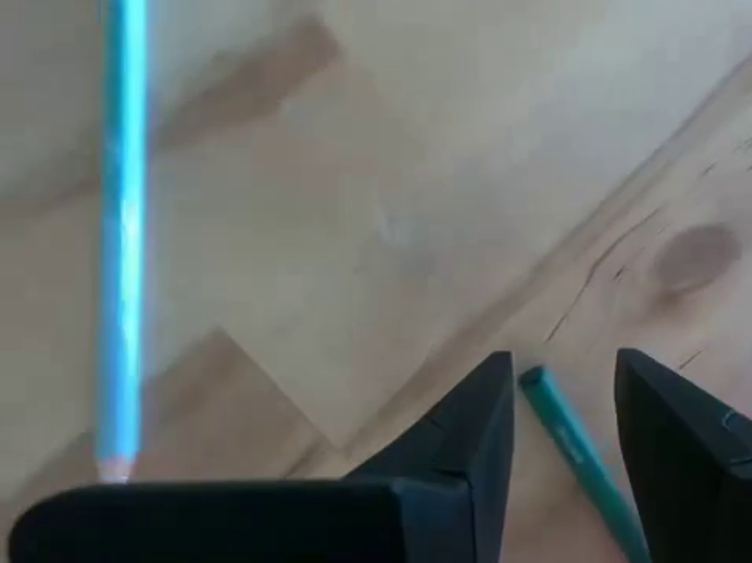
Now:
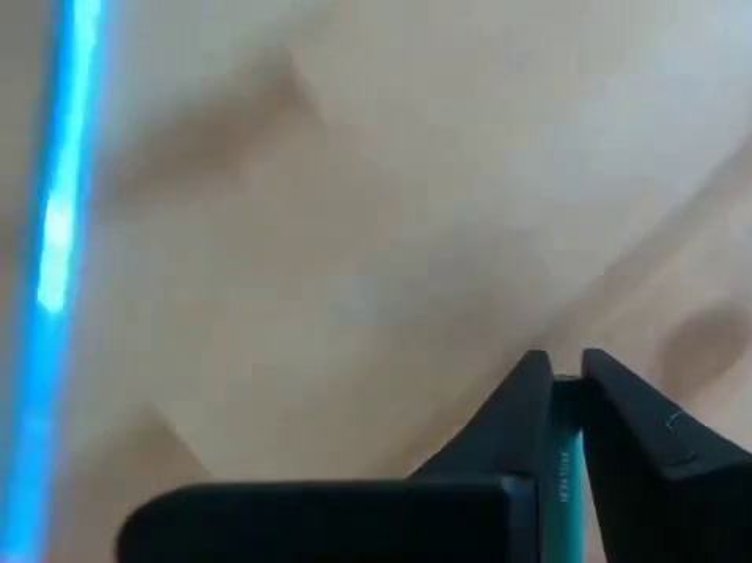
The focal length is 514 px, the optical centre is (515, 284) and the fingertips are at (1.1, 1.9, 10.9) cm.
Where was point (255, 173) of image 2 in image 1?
[294, 117]
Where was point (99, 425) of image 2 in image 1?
[179, 344]
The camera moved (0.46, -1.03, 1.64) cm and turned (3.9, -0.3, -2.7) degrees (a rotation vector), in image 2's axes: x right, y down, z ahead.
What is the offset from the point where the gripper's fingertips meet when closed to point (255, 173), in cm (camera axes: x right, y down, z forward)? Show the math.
Same point in image 1: (294, 117)
Lens distortion: small
Corrected for the turn = (294, 117) rotated by (-3.9, 0.3, 2.7) degrees = (309, 145)
Disparity in x = 309 − 255 = 54 px
Pixels from centre = 309 − 515 = -206 px
Depth = (focal length × move right − pixels from centre × move ahead) / disparity = (514 × 0.46 − (-206) × 1.64) / 54 = (236.44 − (-337.84)) / 54 = 574.28 / 54 = 10.6 cm
Right of the camera = (x − centre x) × depth / focal length = (255 − 515) × 10.6 / 514 = -5.4 cm
Down from the camera = (y − centre y) × depth / focal length = (173 − 284) × 10.6 / 514 = -2.3 cm
From the fingertips = (right, down, depth) − fingertips = (-5.4, -2.3, 10.6) − (1.1, 1.9, 10.9) = (-6.5, -4.2, -0.3) cm
Is that point where the fingertips would close? no
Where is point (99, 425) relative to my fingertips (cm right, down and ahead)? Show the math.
Same point in image 1: (179, 344)
Lens distortion: small
Corrected for the turn = (179, 344) rotated by (-3.9, 0.3, 2.7) degrees = (176, 364)
Disparity in x = 176 − 99 = 77 px
Pixels from centre = 176 − 515 = -339 px
Depth = (focal length × move right − pixels from centre × move ahead) / disparity = (514 × 0.46 − (-339) × 1.64) / 77 = (236.44 − (-555.96)) / 77 = 792.4 / 77 = 10.3 cm
Right of the camera ≈ -8.5 cm
Down from the camera ≈ 2.9 cm
From the fingertips = (right, down, depth) − fingertips = (-8.5, 2.9, 10.3) − (1.1, 1.9, 10.9) = (-9.6, 1.0, -0.6) cm
Is that point where the fingertips would close? no
